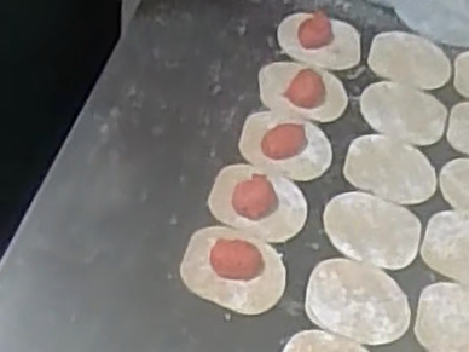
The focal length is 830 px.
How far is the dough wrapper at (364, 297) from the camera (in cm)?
68.5
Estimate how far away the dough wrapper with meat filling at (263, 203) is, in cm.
74.0
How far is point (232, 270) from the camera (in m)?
0.686
